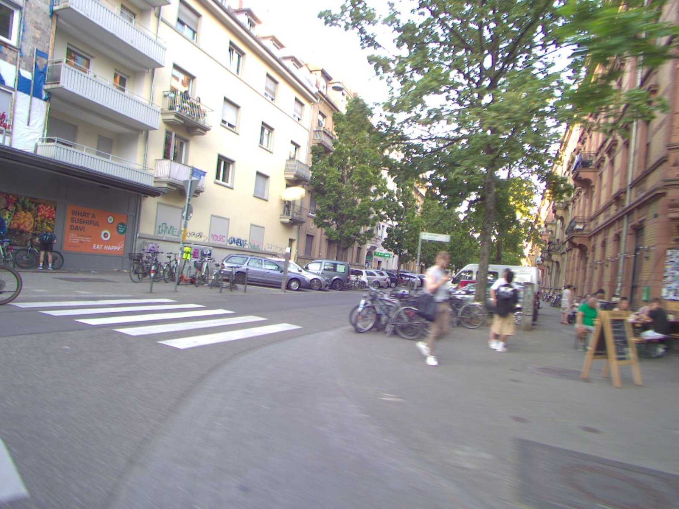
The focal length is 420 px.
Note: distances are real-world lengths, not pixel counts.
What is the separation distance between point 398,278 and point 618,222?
28035 mm

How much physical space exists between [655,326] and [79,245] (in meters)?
19.3

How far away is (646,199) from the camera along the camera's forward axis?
13.3 meters

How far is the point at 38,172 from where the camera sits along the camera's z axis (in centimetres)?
1514

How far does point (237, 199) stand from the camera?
2618 centimetres

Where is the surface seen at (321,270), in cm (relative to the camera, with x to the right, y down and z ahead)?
(-114, 100, 2626)

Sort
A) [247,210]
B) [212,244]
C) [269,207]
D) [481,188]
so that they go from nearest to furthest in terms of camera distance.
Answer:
[481,188], [212,244], [247,210], [269,207]

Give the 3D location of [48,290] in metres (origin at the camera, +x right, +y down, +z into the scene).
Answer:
(-7.32, 0.88, 10.44)

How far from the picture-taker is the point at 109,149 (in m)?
19.3

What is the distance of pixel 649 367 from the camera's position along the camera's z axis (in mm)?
8537

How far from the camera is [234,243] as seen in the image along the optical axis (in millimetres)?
26290

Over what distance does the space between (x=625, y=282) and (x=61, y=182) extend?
21318mm

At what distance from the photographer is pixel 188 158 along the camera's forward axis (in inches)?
867

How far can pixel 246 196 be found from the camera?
27.0 metres

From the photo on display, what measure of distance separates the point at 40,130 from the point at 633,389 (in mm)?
18791

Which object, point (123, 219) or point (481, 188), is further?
point (123, 219)

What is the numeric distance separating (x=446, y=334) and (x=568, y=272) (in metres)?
29.4

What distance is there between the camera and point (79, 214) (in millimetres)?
16673

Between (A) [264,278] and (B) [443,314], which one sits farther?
(A) [264,278]

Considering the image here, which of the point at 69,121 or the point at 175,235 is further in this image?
the point at 175,235

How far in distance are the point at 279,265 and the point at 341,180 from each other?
1265 centimetres

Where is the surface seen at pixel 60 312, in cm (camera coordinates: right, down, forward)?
(-526, 105, 782)

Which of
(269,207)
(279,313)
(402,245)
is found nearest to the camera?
(279,313)
